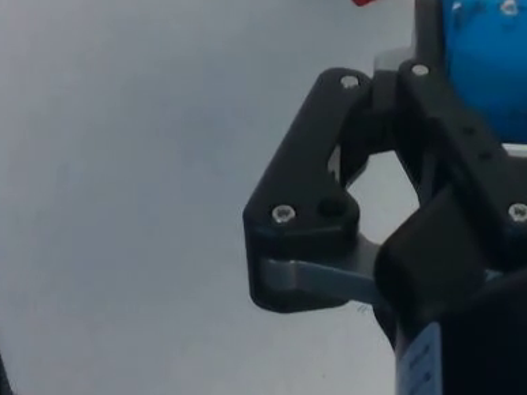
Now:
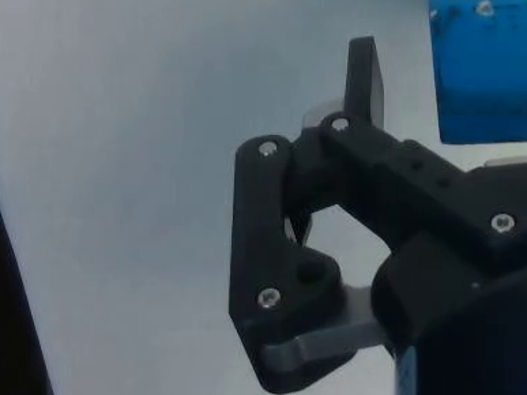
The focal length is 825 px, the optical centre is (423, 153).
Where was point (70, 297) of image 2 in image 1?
[17, 274]
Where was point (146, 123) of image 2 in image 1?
[74, 90]
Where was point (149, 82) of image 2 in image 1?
[74, 50]
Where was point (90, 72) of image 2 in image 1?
[20, 44]
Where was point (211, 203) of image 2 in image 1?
[141, 167]
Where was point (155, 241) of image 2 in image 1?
[93, 210]
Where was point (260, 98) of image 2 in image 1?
[176, 59]
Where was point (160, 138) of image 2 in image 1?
[88, 104]
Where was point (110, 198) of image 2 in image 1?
[48, 168]
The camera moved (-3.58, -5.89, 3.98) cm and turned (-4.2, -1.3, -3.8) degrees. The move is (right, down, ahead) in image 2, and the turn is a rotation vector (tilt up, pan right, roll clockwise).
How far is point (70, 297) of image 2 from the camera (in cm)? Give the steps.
In image 1: (17, 274)
Lens distortion: too large to triangulate
Depth by eye ~ 45.2 cm
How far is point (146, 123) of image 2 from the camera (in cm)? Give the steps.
In image 1: (74, 90)
Lens distortion: small
With the camera's turn undone = (74, 90) rotated by (4.2, 1.3, 3.8) degrees = (100, 7)
Disparity in y = 7 - 123 = -116 px
Pixels from centre = 7 - 153 = -146 px
Depth = (focal length * move down - pixels from centre * move ahead) / disparity = (825 * (-5.89) - (-146) * 3.98) / (-116) = (-4859.25 - (-581.08)) / (-116) = -4278.17 / (-116) = 36.9 cm
